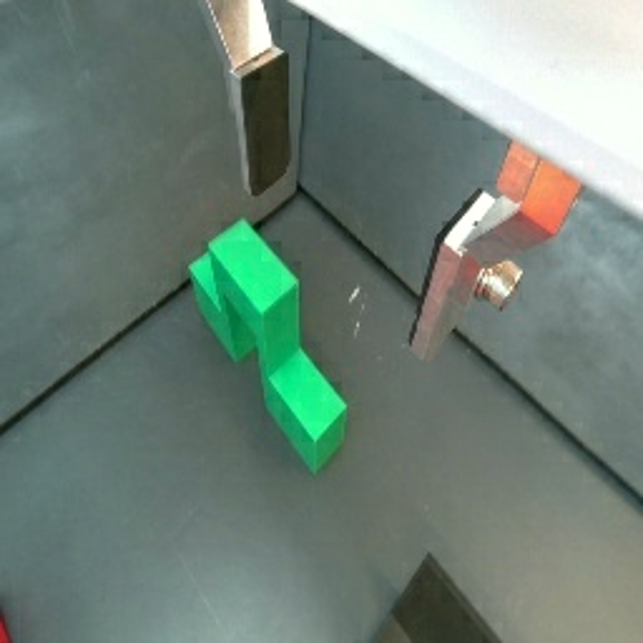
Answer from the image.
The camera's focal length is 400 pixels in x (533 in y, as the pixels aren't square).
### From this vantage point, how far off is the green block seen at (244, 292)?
Approximately 24.9 cm

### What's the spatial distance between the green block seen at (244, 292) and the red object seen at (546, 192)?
Approximately 18.5 cm

